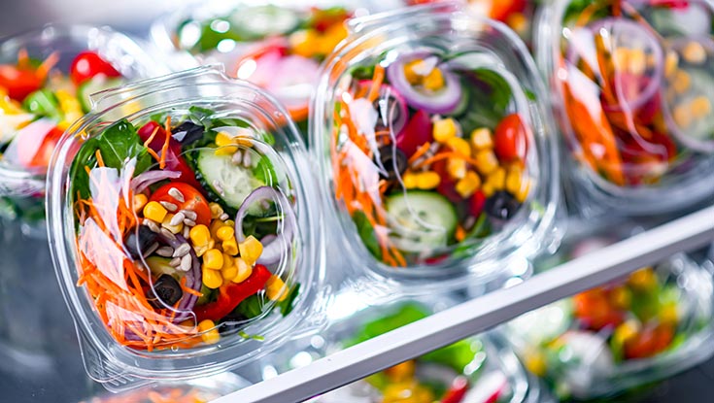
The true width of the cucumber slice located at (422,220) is 40 millimetres.
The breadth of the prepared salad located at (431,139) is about 146 millimetres.
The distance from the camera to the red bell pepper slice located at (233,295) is 583 millimetres.
